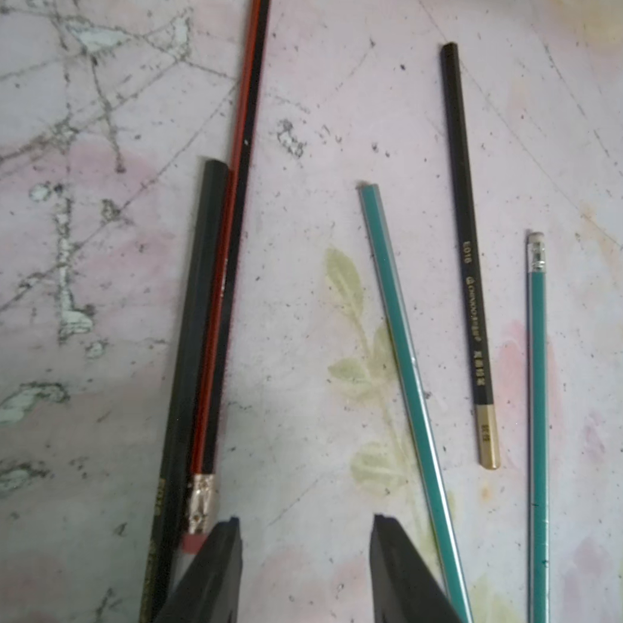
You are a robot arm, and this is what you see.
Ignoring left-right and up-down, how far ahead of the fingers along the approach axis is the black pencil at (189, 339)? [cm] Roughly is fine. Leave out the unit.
4
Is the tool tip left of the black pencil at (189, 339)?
No
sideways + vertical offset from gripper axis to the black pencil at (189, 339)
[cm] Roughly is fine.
left 3, up 3
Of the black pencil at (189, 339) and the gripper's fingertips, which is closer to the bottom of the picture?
The gripper's fingertips
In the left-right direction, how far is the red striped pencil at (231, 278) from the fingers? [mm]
left 23
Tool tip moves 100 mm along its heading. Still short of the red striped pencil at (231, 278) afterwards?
No
